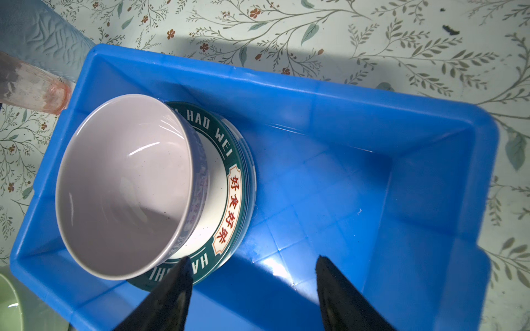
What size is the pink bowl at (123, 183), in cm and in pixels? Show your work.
Real size: about 15.3 cm
Edge pixels: (72, 256), (184, 120)
Apparent size = sqrt((184 - 72)^2 + (256 - 120)^2) = 176 px
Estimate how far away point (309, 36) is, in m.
0.251
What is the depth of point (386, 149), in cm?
18.8
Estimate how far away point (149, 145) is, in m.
0.219
